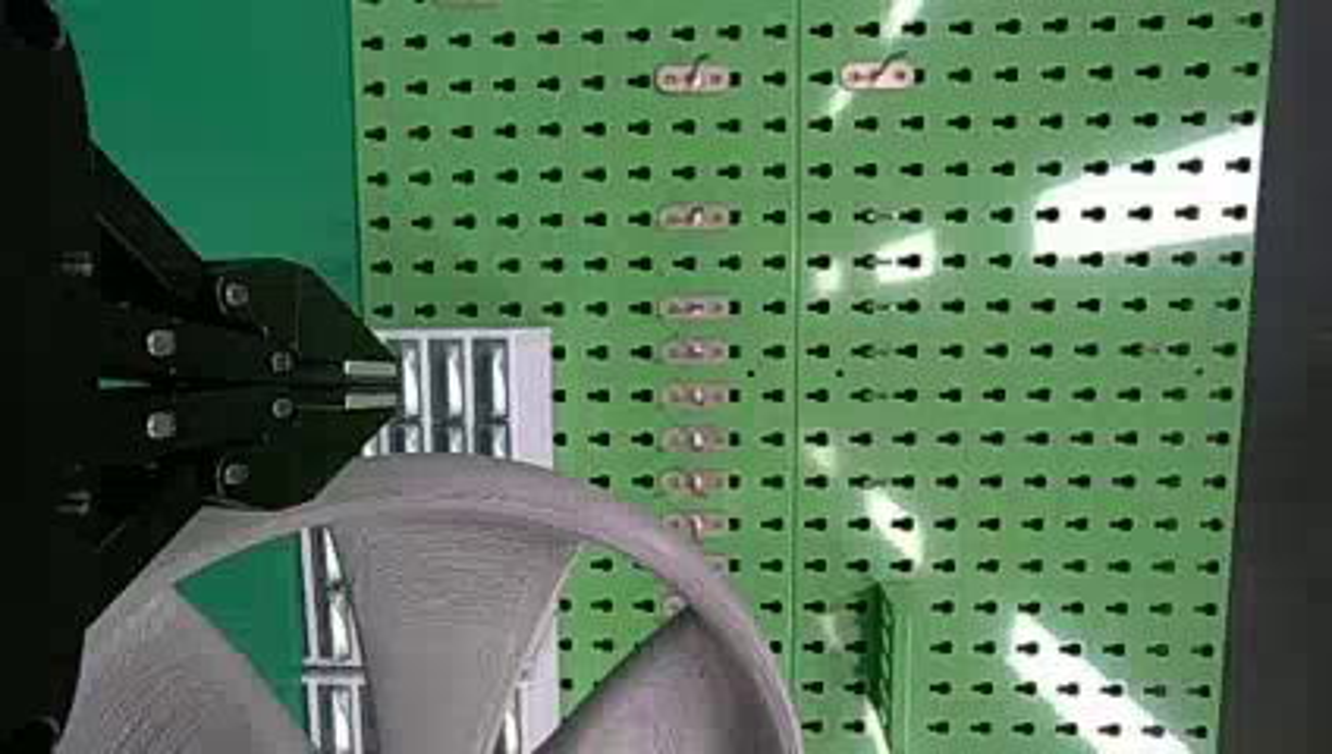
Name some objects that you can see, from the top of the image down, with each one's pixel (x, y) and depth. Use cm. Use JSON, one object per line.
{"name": "green pegboard", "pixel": [940, 306], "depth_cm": 76.0}
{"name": "gray plastic fan", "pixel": [453, 567], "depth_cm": 23.1}

